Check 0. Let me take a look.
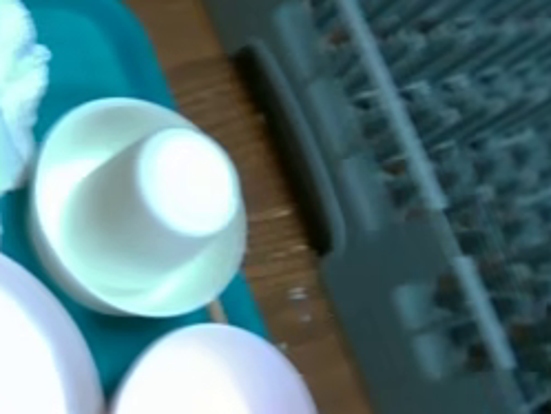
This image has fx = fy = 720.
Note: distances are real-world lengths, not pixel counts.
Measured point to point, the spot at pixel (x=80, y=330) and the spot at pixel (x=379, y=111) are 8 inches apart.
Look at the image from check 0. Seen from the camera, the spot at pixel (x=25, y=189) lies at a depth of 15 inches.
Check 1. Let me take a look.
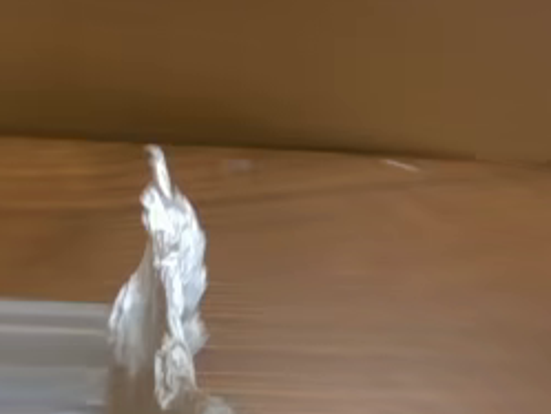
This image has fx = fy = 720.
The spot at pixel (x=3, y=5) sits 13 inches from the camera.
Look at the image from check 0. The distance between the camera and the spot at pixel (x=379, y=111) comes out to 17 inches.
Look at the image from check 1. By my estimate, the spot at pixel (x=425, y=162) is 17 inches from the camera.
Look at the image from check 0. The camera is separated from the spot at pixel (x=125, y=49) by 18 inches.
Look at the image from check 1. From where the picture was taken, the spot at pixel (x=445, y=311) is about 15 inches away.
